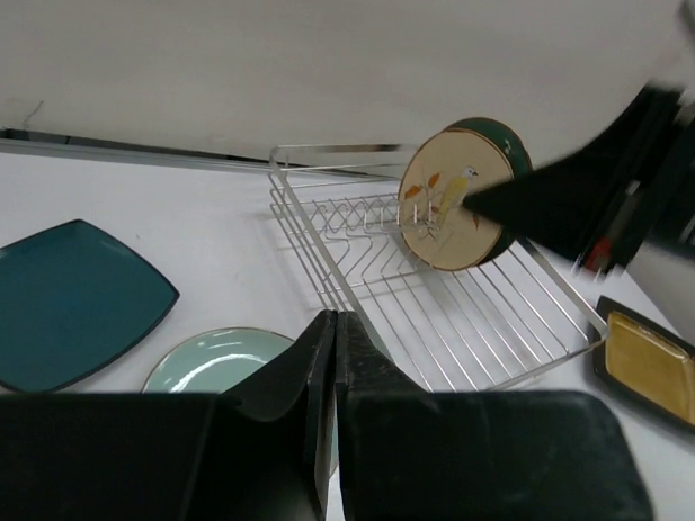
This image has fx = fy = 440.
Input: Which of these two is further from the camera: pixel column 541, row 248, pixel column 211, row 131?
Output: pixel column 211, row 131
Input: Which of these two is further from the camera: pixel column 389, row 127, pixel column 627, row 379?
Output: pixel column 389, row 127
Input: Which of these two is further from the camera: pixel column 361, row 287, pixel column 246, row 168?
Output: pixel column 246, row 168
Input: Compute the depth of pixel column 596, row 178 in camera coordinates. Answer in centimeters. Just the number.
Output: 23.7
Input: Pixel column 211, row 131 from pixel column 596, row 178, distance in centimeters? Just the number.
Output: 59.4
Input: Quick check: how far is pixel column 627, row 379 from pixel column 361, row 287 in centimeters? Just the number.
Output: 41.4
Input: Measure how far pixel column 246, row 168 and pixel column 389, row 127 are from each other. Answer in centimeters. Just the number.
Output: 25.7
